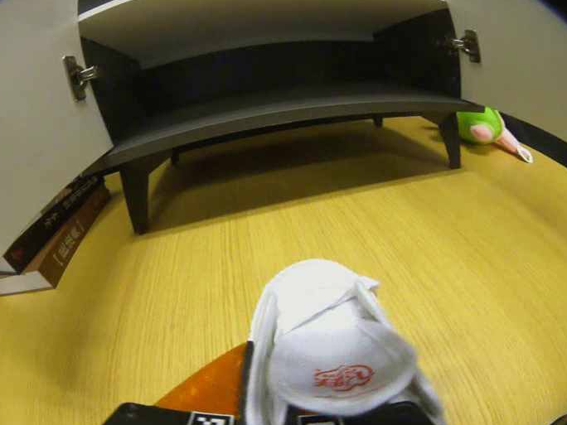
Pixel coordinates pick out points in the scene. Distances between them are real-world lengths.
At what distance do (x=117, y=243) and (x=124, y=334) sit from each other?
0.17 metres

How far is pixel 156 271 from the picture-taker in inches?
10.03

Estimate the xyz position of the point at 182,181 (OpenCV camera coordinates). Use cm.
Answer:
(-17.6, -6.4, 44.0)

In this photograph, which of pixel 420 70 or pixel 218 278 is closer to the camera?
pixel 218 278

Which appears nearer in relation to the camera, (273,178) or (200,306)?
(200,306)

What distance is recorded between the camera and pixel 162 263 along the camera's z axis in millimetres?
265

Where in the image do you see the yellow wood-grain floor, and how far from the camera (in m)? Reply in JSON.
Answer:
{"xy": [453, 263], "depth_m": 0.201}

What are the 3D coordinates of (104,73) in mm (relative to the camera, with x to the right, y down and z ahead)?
(-226, -212, 239)

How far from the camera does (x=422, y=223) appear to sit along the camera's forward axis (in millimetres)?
254

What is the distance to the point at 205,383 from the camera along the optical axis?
8.9 cm

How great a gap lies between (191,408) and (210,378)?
24 mm

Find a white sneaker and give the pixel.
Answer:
(328, 345)

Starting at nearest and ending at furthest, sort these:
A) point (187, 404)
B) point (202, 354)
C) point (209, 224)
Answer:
point (187, 404) → point (202, 354) → point (209, 224)

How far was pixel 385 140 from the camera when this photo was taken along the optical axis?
1.542ft

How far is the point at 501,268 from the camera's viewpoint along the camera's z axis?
0.594 feet

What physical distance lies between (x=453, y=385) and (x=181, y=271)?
265 mm

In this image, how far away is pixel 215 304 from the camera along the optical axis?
0.21 meters

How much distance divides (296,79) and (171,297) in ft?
1.66

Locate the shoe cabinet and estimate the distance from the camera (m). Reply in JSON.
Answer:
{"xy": [262, 64], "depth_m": 0.463}

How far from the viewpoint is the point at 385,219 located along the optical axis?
0.884 ft
